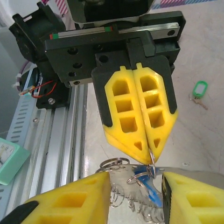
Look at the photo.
Measured from the fingertips, the mint green key at pixel (199, 89) is 13 in away.
